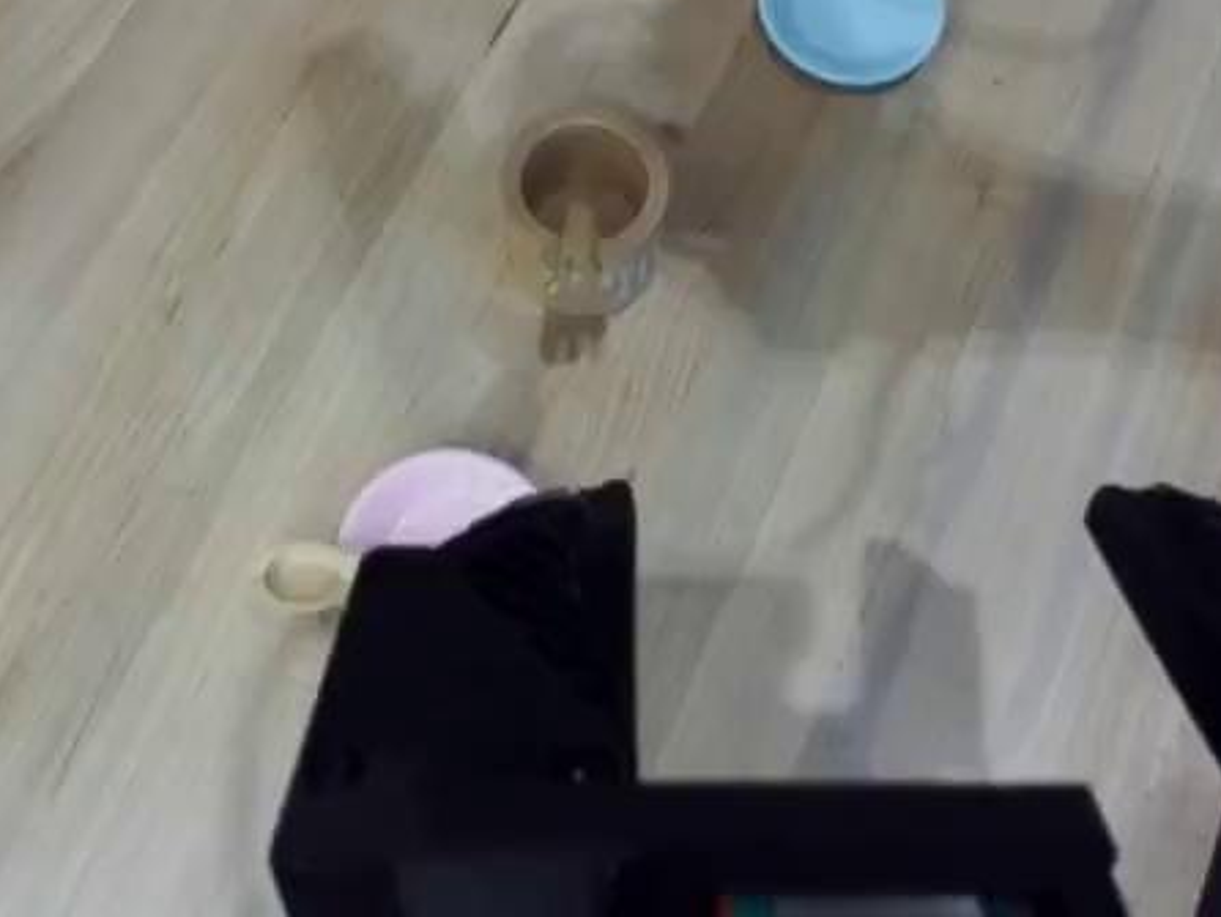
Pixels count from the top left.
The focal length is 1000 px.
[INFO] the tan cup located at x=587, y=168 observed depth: 36.3 cm
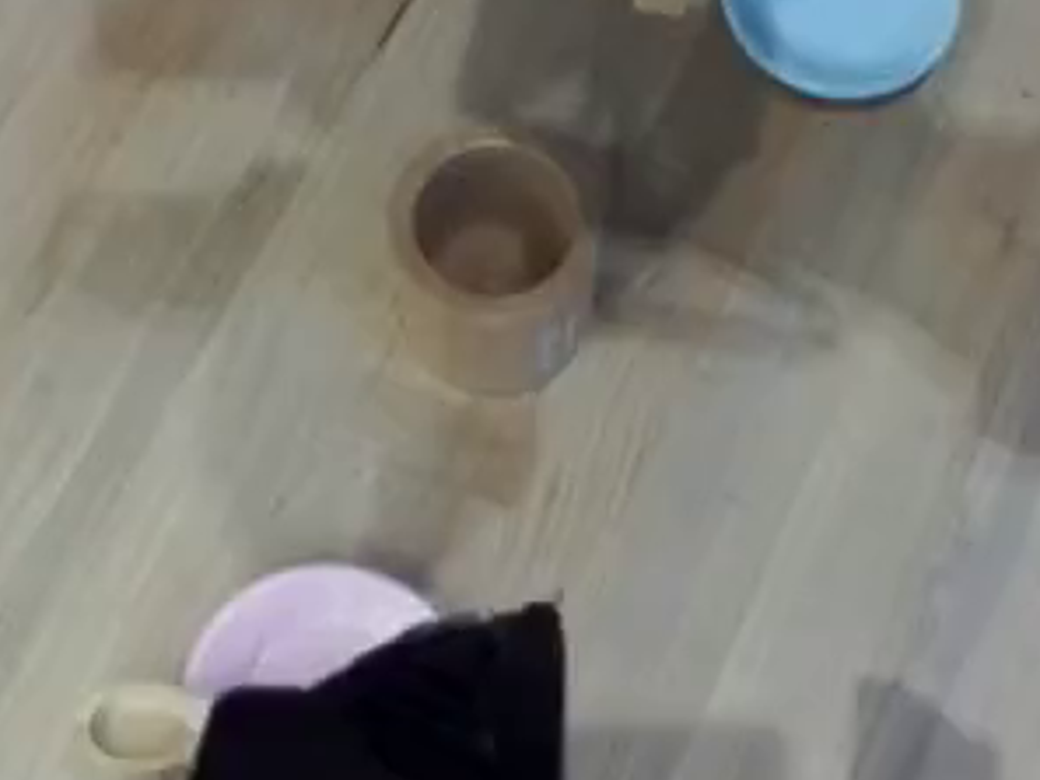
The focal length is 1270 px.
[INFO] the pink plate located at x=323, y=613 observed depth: 36.2 cm
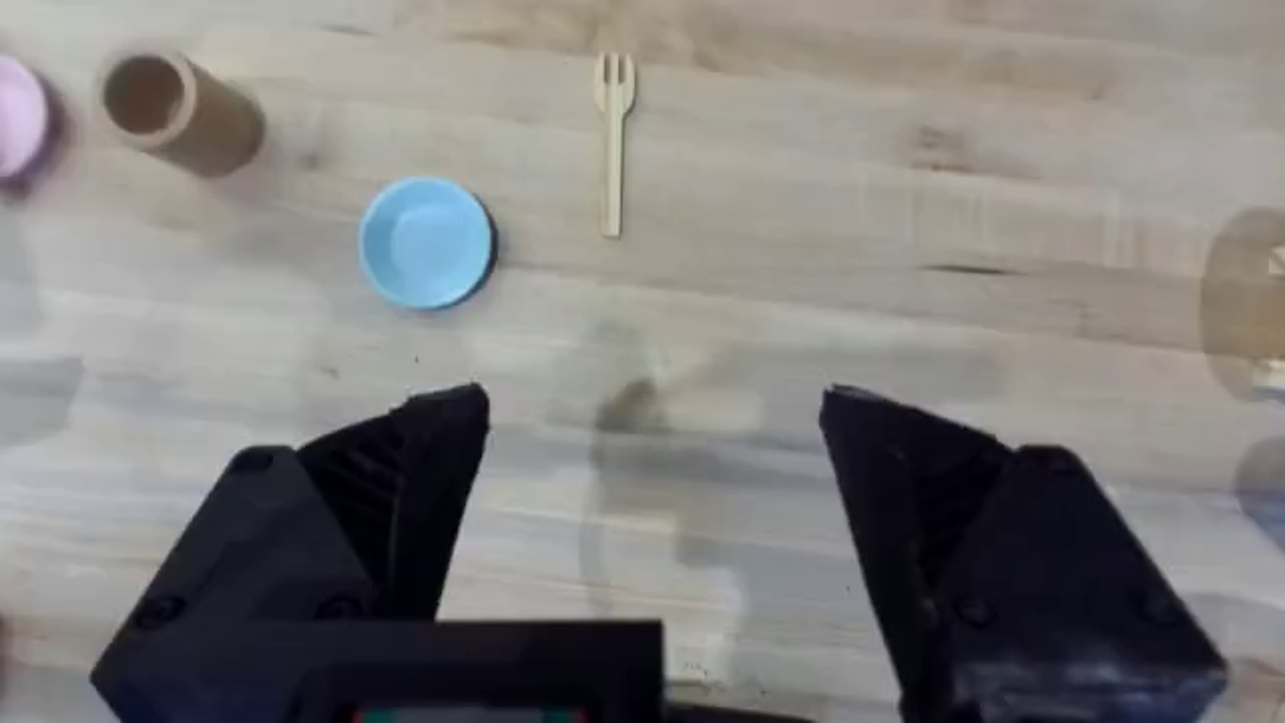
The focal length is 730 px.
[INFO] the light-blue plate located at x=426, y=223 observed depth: 43.9 cm
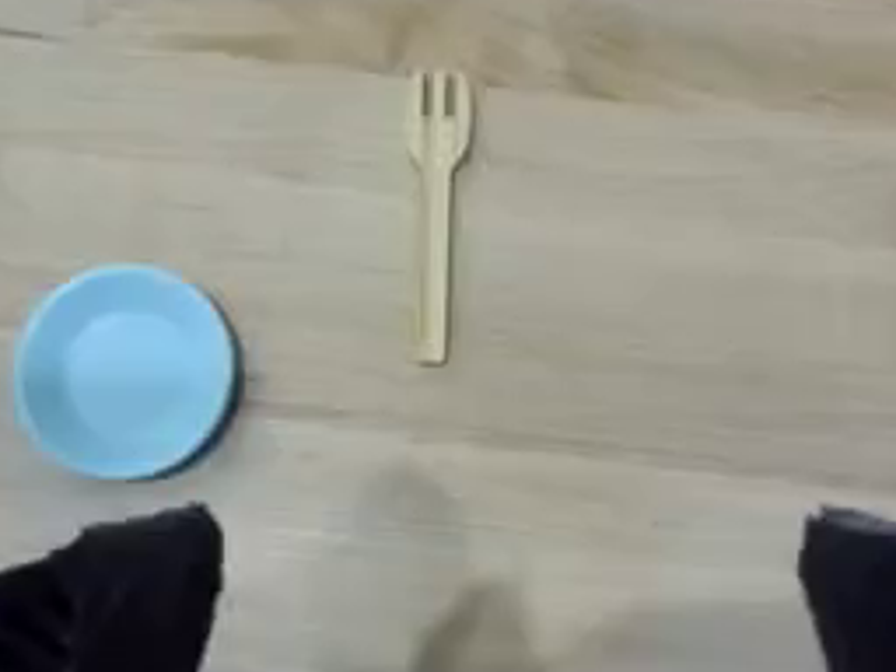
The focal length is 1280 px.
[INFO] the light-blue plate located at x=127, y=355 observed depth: 46.4 cm
